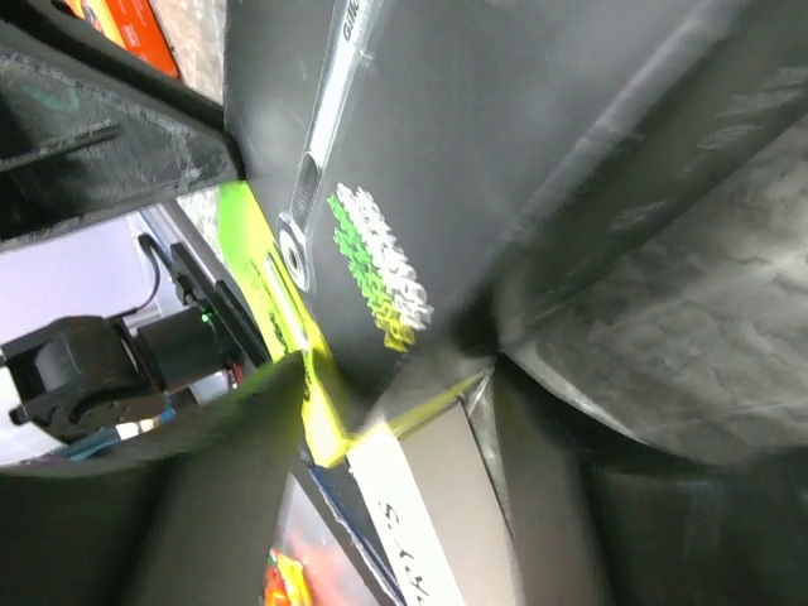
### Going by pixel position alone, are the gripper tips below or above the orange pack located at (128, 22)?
Below

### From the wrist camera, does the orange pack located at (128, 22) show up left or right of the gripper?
Left

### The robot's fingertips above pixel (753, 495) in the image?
Yes

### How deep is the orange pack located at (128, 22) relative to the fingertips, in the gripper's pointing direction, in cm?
24.2cm

